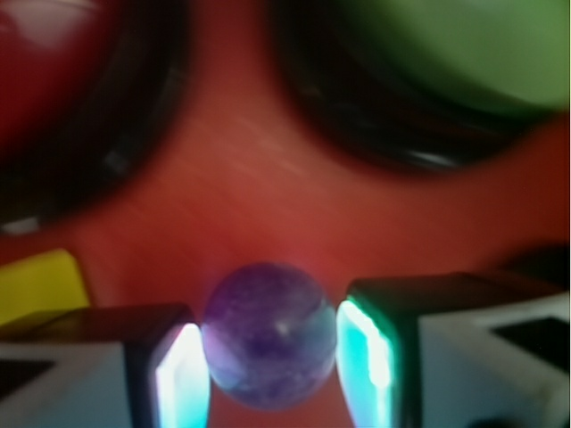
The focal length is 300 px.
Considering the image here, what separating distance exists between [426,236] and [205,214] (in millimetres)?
64

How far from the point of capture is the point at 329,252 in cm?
8.3

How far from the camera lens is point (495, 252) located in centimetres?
9.1

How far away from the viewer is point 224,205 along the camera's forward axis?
77 mm

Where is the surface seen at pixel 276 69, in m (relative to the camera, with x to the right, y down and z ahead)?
(0.001, -0.039, 0.077)

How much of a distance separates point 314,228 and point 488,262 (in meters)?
0.060

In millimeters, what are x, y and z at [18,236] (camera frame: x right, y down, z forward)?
(-62, 5, 68)

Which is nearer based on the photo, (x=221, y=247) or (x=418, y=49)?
(x=418, y=49)

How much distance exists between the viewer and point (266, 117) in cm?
7.7

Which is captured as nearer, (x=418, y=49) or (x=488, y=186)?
(x=418, y=49)

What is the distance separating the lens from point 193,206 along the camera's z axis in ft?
0.248

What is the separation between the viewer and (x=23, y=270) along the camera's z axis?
6.6 centimetres

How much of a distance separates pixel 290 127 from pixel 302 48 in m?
0.019

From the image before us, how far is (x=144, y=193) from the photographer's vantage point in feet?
0.240

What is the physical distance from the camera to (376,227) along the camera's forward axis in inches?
3.31

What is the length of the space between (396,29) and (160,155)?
0.059 meters

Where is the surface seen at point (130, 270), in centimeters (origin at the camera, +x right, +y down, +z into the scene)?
(-3.6, 1.3, 7.4)

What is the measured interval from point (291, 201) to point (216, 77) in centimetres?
3.8

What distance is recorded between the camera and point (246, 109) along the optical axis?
76 millimetres
